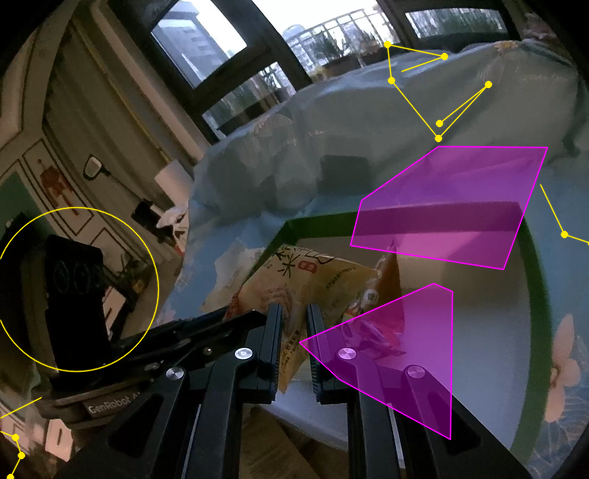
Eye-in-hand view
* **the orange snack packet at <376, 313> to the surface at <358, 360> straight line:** 80 mm.
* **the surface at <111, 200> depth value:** 1504 mm.
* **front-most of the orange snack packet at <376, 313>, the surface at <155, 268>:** The orange snack packet at <376, 313>.
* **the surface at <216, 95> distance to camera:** 965 mm.
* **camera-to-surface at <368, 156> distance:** 375 mm.
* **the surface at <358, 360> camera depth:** 73 mm.
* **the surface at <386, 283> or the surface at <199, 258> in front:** The surface at <386, 283>.
